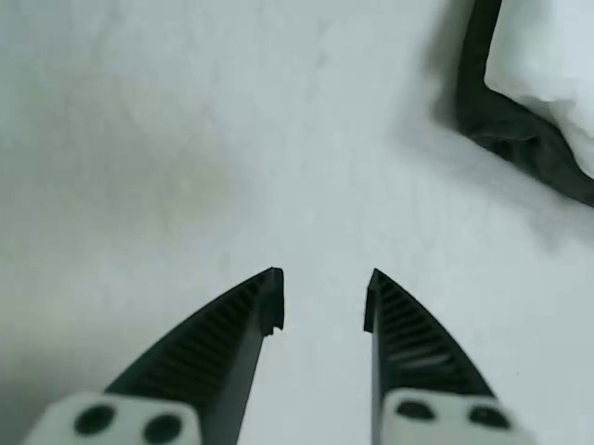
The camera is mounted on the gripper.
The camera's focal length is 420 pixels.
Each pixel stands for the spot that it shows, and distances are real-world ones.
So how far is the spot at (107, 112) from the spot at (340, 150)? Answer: 105 millimeters
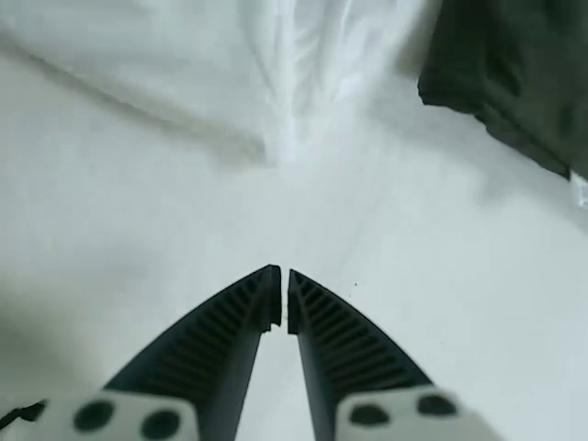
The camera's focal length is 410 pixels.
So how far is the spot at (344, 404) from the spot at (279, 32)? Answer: 149 millimeters
